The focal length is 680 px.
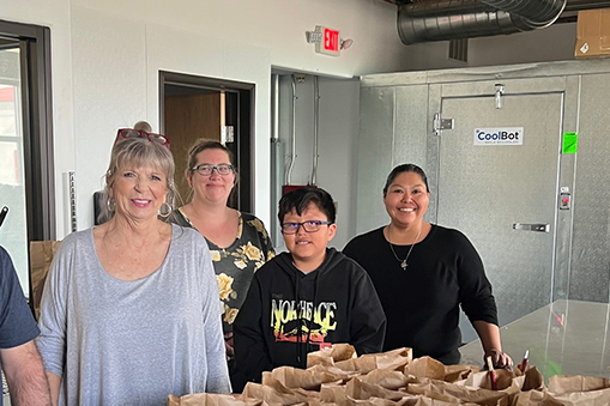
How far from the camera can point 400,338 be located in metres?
2.59

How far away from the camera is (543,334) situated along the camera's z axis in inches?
112

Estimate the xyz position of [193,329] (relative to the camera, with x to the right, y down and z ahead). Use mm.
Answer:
(-293, 334, 1778)

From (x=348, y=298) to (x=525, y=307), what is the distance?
3769 mm

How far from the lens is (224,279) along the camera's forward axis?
2.52m

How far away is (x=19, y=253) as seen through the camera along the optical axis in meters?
3.50

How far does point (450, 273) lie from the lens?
8.44 ft

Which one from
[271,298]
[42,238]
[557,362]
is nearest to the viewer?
[271,298]

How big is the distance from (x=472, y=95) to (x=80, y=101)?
3.20 metres

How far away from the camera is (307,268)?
2.08 m

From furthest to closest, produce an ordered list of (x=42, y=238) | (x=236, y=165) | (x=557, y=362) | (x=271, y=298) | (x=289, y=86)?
(x=289, y=86)
(x=236, y=165)
(x=42, y=238)
(x=557, y=362)
(x=271, y=298)

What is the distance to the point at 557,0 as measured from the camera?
5416mm

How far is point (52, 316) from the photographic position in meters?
1.76

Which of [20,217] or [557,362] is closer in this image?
[557,362]

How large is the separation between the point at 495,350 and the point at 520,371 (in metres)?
0.98

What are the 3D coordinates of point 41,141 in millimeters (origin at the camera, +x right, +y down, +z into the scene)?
(-1307, -302, 3348)

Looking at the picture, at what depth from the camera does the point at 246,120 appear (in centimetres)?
486

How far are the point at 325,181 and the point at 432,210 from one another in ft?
3.63

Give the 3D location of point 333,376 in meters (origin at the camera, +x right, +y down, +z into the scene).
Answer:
(0.06, 0.34, 1.31)

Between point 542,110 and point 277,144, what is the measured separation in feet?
7.61

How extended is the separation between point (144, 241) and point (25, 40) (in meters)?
1.97

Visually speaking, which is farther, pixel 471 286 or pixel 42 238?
pixel 42 238
